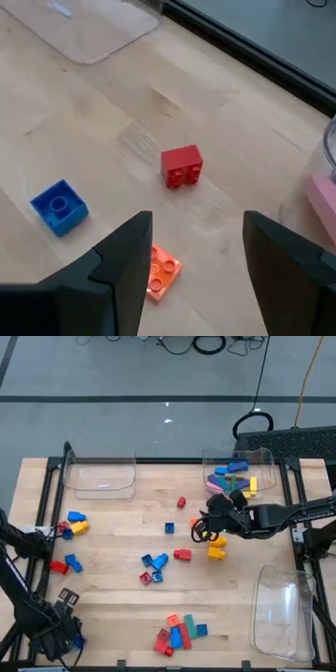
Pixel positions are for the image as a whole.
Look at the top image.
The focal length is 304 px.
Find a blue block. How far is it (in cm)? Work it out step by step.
Location: (60, 205)
Endpoints: (48, 190), (75, 226)
Size in the image = √((75 - 48)² + (226 - 190)²) = 45 px
Actual size ≈ 3.7 cm
Distance from the camera = focal length · actual size / size in the image = 304 · 3.7 / 45 = 25.0 cm
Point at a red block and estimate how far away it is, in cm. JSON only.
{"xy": [181, 166], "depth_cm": 25.5}
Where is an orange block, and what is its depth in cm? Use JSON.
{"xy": [161, 271], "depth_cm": 22.0}
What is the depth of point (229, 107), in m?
0.34
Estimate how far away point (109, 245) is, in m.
0.08
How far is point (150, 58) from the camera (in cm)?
37.5
